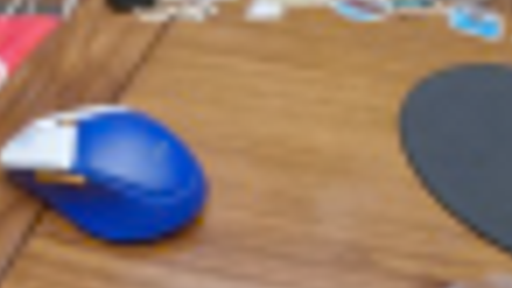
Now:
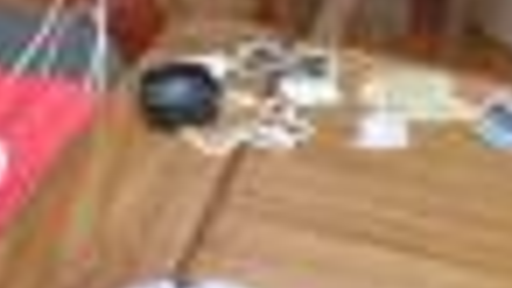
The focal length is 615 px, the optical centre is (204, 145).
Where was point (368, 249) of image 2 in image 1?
[248, 62]
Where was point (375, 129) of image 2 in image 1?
[260, 10]
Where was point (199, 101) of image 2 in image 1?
out of view
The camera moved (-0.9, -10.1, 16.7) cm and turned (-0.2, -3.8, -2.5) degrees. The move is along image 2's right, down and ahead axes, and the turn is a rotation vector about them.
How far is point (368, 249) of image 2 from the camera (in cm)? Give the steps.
In image 1: (248, 62)
Lens distortion: too large to triangulate
Estimated depth ~ 25.4 cm
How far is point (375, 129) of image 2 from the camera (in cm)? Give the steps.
In image 1: (260, 10)
Lens distortion: small
Without the rotation = (260, 10) rotated by (0.2, 3.8, 2.5) degrees = (307, 10)
Disparity in y = 10 - 129 = -119 px
Pixels from centre = 10 - 145 = -135 px
Depth = (focal length * move down - pixels from centre * move ahead) / disparity = (615 * (-10.1) - (-135) * 16.7) / (-119) = (-6211.5 - (-2254.5)) / (-119) = -3957 / (-119) = 33.3 cm
